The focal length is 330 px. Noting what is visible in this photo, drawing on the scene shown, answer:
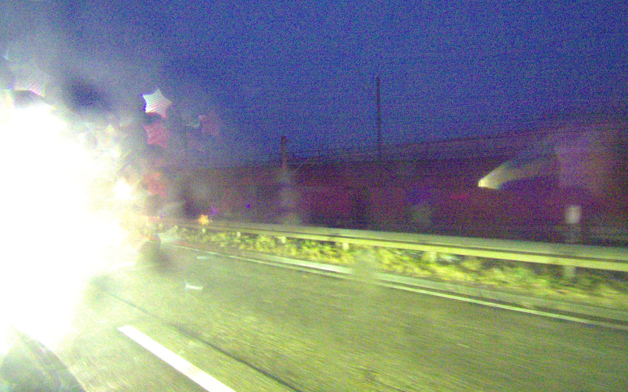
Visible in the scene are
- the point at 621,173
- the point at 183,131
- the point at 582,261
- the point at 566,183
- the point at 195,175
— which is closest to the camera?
the point at 582,261

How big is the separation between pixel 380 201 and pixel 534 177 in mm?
13798

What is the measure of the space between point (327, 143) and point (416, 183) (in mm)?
5889

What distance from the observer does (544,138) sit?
65.4ft

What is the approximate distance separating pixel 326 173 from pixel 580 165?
1277cm

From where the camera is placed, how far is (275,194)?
37.7m

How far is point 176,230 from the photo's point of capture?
41.1 ft

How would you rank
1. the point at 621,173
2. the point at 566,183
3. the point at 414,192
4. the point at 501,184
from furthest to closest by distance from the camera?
1. the point at 414,192
2. the point at 501,184
3. the point at 566,183
4. the point at 621,173

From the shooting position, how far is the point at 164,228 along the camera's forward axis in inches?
533

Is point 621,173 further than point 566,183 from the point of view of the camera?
No

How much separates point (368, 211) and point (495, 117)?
33.4ft

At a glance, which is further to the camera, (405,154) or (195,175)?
(195,175)

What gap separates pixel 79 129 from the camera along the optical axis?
16.0 meters

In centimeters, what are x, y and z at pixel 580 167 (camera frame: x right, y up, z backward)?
(1039, 107, -1301)

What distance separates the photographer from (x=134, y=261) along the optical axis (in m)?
17.3

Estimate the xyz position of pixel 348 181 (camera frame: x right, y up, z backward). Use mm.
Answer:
(2348, 977, -22298)

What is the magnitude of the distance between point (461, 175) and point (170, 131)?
38.2m

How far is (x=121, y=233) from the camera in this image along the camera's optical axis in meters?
13.5

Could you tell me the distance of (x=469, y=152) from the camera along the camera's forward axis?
23.0 metres

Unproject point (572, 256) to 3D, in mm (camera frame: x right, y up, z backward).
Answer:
(3494, -794, -4527)

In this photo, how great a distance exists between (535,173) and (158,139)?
1819 centimetres

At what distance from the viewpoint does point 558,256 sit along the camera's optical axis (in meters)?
4.59

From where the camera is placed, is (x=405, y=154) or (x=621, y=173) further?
(x=405, y=154)
